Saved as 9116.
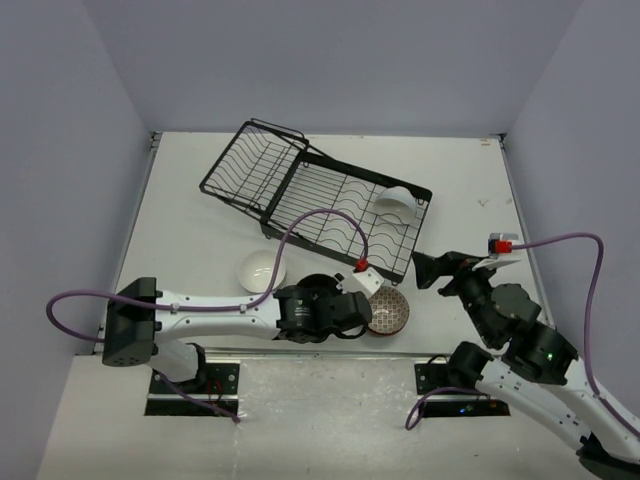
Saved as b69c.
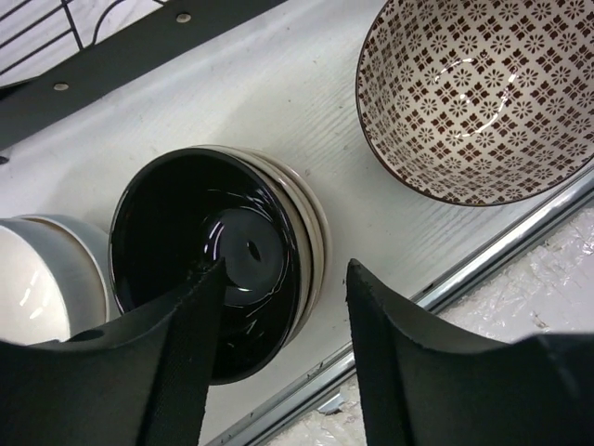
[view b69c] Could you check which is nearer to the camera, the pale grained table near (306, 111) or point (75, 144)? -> the pale grained table near (306, 111)
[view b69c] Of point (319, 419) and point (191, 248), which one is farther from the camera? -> point (319, 419)
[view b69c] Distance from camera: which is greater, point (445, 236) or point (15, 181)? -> point (15, 181)
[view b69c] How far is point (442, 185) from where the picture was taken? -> about 18.6cm
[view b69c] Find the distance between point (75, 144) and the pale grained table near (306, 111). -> about 19.8cm
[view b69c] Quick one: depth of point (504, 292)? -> about 23.5cm
